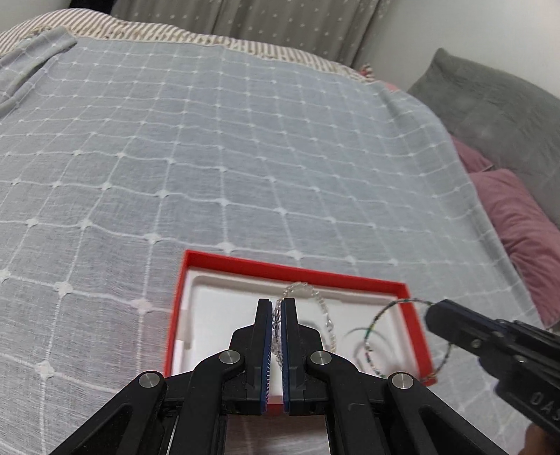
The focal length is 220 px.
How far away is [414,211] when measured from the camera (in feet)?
1.425

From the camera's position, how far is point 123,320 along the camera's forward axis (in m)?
0.151

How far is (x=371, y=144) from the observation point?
22.47 inches

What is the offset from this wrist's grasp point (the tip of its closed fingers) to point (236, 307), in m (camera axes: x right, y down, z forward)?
(-0.027, 0.010, 0.021)

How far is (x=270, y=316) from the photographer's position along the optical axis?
106 mm

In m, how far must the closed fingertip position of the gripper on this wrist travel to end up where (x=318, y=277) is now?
0.053

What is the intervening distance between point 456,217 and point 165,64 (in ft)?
2.701

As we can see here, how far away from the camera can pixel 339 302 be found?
180 mm

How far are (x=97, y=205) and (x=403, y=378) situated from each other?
279 mm

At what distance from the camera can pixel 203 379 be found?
0.067 metres

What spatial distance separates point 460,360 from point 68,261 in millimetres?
430

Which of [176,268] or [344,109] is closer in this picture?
[176,268]

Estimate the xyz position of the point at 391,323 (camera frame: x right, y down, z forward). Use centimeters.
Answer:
(8.9, 7.0, 18.0)

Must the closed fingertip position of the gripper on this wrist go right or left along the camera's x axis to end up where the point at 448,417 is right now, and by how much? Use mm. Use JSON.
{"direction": "right", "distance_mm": 47}

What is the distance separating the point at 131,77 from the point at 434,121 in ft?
2.636

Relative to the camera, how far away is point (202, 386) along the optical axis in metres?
0.063

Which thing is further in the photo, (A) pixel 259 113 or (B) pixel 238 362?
(A) pixel 259 113

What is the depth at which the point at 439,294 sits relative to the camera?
29.8cm

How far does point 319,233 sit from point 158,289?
0.196 meters

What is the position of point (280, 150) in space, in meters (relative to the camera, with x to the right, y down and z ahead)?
(0.002, -0.151, 0.437)

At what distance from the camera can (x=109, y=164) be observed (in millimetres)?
259

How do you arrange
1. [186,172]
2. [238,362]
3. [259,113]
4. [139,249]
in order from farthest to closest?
1. [259,113]
2. [186,172]
3. [139,249]
4. [238,362]

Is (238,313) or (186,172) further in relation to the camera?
(186,172)

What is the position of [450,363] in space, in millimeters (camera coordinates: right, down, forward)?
(201, 151, 221)

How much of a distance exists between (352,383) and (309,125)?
0.570m

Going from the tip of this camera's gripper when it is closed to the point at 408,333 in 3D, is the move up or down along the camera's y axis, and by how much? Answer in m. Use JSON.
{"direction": "down", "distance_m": 0.042}

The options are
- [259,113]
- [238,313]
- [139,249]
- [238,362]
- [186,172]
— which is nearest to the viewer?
[238,362]
